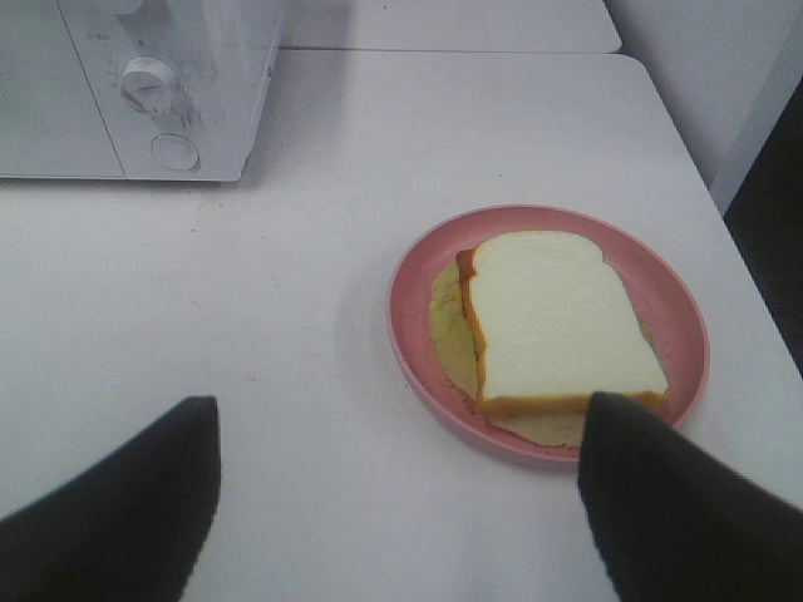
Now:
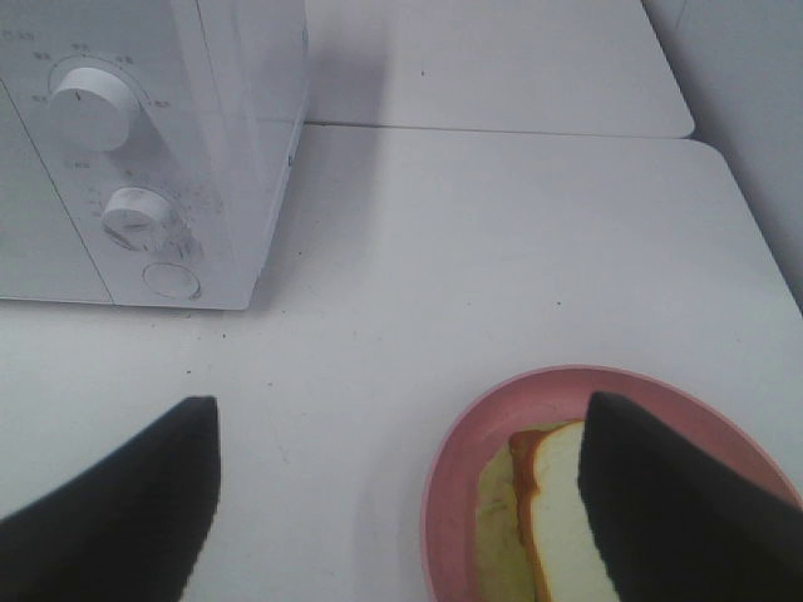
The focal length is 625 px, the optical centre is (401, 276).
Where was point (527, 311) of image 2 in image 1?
[475, 181]
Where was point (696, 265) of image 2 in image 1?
[617, 145]
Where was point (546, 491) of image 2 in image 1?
[482, 274]
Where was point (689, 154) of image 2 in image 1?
[615, 66]
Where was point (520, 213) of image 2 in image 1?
[470, 112]
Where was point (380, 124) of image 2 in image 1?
[347, 48]
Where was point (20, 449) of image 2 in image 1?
[56, 285]
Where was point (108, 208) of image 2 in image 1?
[125, 73]
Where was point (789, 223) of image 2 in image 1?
[695, 111]
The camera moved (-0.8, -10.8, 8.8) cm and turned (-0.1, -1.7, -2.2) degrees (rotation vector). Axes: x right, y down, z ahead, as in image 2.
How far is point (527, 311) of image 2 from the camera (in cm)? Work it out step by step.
Same point in image 1: (475, 181)
Lens distortion: small
Without the rotation = (475, 181) rotated by (0.1, 1.7, 2.2) degrees = (498, 183)
Parallax in y = 183 - 311 = -128 px
Pixels from centre = 183 - 276 = -93 px
Depth = (focal length * move down - pixels from centre * move ahead) / parallax = (625 * (-10.8) - (-93) * 8.8) / (-128) = (-6750 - (-818.4)) / (-128) = -5931.6 / (-128) = 46.3 cm
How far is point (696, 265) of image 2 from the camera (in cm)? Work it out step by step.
Same point in image 1: (617, 145)
Lens distortion: small
Without the rotation = (617, 145) rotated by (0.1, 1.7, 2.2) degrees = (643, 151)
Parallax in y = 151 - 265 = -114 px
Pixels from centre = 151 - 276 = -125 px
Depth = (focal length * move down - pixels from centre * move ahead) / parallax = (625 * (-10.8) - (-125) * 8.8) / (-114) = (-6750 - (-1100)) / (-114) = -5650 / (-114) = 49.6 cm
